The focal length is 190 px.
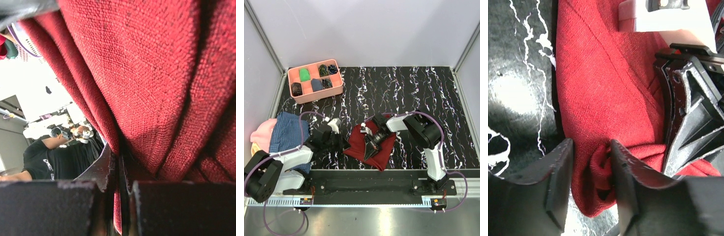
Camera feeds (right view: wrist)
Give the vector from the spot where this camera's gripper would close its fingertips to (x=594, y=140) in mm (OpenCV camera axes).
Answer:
(0, -3, 1)

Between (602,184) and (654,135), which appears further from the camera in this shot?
(654,135)

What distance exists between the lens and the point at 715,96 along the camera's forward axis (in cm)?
16.5

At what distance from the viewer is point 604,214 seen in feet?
0.647

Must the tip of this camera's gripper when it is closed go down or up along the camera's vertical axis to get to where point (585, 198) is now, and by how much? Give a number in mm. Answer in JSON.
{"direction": "down", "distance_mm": 41}

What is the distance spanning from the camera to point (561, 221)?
0.354 ft

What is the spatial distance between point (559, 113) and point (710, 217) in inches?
5.08

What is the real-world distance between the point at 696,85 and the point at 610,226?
16.6 cm

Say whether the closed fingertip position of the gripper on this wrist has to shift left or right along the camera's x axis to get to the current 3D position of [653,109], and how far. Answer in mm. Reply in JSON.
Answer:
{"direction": "right", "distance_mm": 58}

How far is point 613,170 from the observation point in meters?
0.131

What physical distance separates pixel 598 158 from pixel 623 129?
38mm

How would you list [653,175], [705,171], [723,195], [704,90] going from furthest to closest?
[705,171] → [704,90] → [653,175] → [723,195]

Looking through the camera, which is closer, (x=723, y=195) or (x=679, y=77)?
(x=723, y=195)

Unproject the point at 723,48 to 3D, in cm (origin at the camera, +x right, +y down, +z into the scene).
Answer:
(10.2, -6.0, 17.1)

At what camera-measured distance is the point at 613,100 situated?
167 mm

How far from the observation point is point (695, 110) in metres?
0.182

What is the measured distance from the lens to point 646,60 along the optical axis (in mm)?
194

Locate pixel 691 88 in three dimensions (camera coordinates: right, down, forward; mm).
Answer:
(72, -25, 166)

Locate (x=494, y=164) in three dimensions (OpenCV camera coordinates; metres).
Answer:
(-0.076, 0.032, 0.126)

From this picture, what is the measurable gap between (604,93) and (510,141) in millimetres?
82

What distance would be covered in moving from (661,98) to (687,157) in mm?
68

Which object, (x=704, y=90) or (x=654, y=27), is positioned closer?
(x=654, y=27)

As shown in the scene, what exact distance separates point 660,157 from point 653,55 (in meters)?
0.103

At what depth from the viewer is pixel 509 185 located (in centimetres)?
4.0

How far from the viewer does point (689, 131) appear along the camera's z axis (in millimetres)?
192

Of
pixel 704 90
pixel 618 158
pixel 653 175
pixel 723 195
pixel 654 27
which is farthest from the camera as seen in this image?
pixel 704 90

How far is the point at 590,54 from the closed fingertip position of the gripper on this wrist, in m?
0.071
